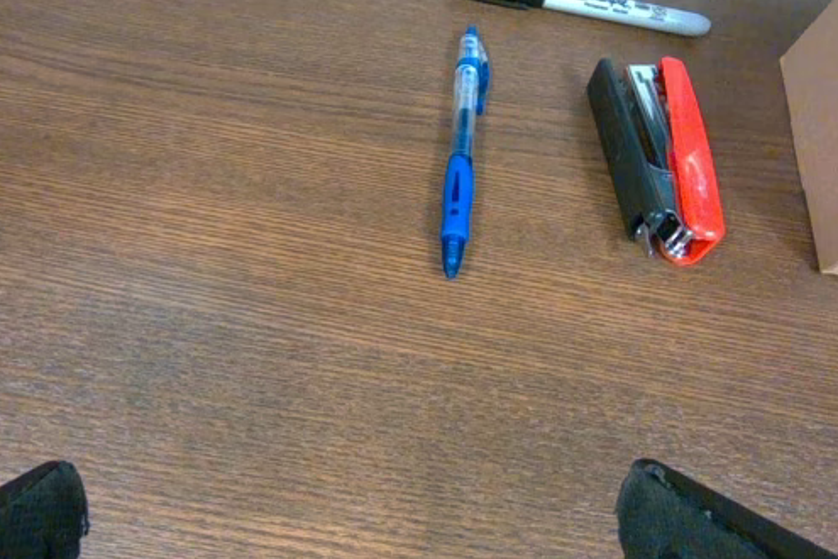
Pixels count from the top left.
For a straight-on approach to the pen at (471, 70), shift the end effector 53 millimeters right and 53 millimeters up.
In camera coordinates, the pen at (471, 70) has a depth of 256 millimeters.
